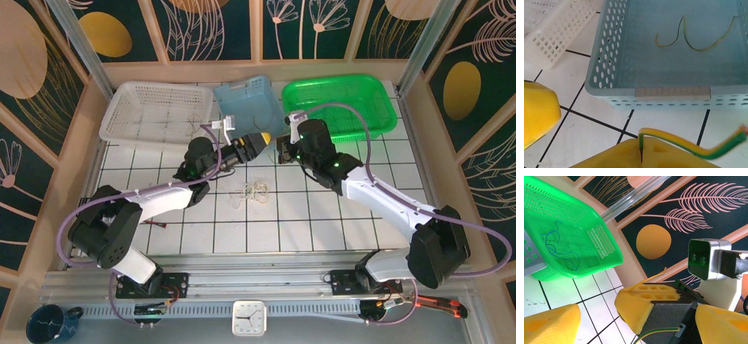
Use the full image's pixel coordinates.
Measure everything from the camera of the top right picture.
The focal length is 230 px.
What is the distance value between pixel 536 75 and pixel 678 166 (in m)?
0.398

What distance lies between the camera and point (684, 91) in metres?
0.239

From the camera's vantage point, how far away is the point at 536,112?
0.124 m

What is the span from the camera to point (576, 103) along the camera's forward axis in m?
0.367

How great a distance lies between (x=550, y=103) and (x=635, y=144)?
0.059 metres

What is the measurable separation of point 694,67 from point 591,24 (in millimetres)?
218

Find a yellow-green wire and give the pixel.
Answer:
[705,150]

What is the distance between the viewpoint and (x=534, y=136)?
125 mm

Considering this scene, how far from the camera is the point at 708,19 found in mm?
371

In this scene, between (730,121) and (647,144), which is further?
(730,121)

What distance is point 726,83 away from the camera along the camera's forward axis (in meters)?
0.314

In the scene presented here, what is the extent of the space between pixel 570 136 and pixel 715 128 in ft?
0.668

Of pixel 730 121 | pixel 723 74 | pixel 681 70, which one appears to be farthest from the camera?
pixel 681 70

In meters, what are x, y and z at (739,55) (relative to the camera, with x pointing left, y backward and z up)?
(-0.150, -0.328, 0.041)

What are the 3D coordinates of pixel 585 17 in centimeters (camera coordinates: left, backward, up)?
(9.5, -42.0, 12.5)

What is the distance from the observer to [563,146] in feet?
1.112

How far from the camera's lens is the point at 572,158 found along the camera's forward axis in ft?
1.074

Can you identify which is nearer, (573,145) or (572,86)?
(573,145)
